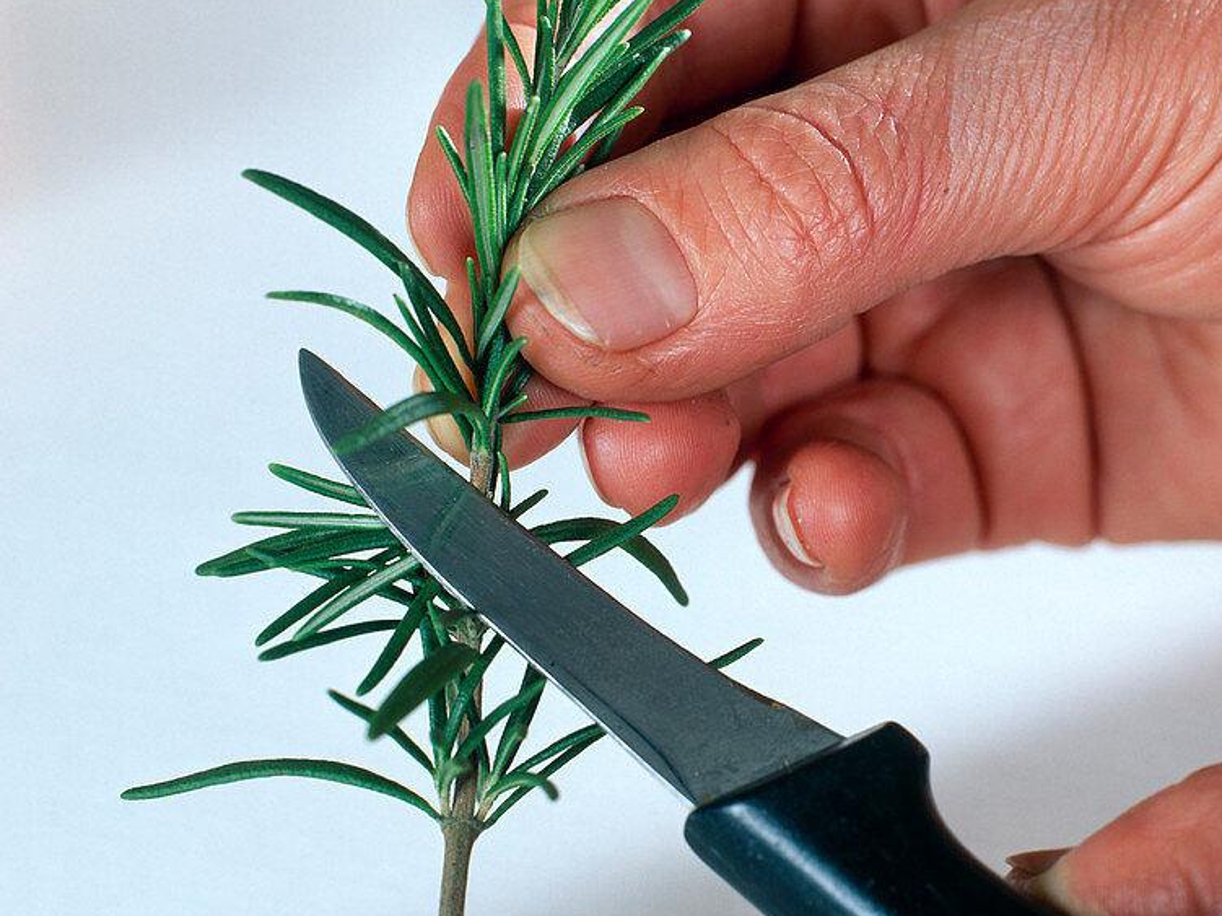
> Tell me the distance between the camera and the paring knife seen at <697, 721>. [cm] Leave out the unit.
26.4
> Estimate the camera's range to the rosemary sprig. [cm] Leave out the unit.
29.3
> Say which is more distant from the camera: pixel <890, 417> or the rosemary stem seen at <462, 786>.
pixel <890, 417>
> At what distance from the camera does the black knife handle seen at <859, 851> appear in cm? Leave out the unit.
25.6
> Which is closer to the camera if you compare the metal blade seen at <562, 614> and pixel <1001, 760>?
metal blade seen at <562, 614>
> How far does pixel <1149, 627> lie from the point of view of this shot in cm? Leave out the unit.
38.6
